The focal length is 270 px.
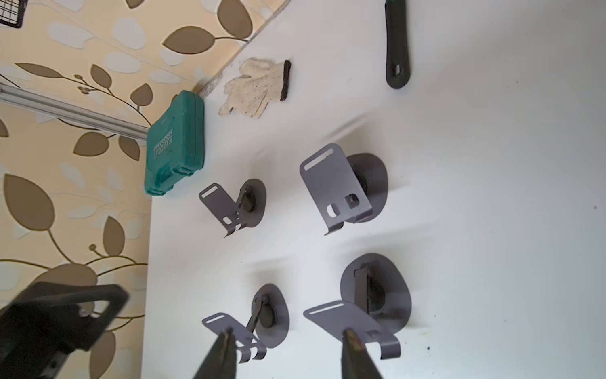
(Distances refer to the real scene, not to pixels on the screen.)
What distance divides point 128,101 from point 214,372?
2.787 ft

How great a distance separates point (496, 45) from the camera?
0.27m

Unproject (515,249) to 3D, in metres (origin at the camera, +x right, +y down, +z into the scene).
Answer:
(0.180, 0.048, 0.242)

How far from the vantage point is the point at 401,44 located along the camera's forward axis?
332 millimetres

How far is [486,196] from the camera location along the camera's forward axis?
0.26 m

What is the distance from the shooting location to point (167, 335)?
0.61m

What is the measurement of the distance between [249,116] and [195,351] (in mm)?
449

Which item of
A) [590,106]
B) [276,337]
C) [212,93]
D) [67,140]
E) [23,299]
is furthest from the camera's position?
[67,140]

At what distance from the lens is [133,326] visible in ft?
2.50

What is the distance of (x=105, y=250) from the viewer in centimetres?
74.8

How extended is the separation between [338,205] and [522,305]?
17.7 cm

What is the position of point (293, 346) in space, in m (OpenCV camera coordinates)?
(-0.014, 0.203, 0.374)

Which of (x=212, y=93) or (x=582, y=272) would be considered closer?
(x=582, y=272)

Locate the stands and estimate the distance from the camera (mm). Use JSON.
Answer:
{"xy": [344, 188], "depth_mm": 309}

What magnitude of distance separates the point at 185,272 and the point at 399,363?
0.48 meters

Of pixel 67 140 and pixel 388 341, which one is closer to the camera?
pixel 388 341

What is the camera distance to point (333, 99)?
1.284 feet

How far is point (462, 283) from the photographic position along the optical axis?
0.861ft
